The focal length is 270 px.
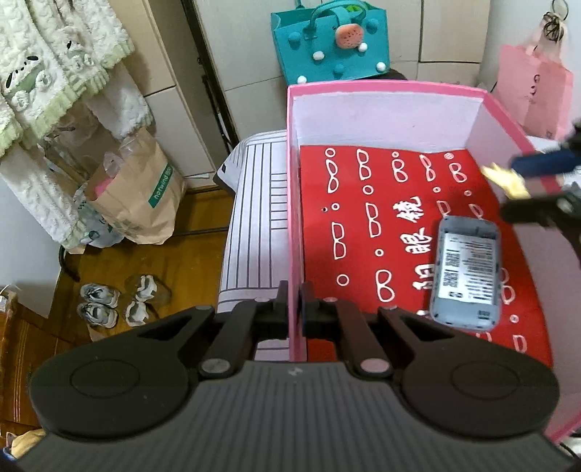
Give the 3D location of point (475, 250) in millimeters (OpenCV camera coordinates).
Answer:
(157, 21, 194)

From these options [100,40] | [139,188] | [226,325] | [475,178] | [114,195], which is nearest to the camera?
[226,325]

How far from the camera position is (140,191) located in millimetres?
781

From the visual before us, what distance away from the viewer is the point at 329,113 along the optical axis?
24.1cm

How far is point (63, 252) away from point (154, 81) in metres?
0.904

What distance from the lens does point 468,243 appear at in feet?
0.655

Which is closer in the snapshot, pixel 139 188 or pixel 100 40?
pixel 100 40

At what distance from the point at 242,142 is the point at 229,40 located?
0.518 metres

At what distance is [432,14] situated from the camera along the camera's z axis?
62.6 centimetres

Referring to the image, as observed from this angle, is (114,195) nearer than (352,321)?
No

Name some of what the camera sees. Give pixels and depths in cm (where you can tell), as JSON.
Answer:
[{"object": "brown paper bag", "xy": [138, 196], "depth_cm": 77.4}, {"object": "pink paper bag", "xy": [532, 90]}, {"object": "pink box", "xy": [384, 89], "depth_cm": 21.7}, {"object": "grey pocket router", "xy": [466, 279], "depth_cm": 18.4}]

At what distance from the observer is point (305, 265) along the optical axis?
0.221 meters

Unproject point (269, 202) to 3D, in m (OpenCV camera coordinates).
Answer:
(-0.025, -0.025, 0.289)

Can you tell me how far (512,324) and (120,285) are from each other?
126.2 centimetres

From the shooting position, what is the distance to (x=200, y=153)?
1082mm

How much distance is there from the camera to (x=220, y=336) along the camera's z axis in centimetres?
7.5

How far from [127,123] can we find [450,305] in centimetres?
101.6

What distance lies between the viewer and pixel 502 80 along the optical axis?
2.104 feet
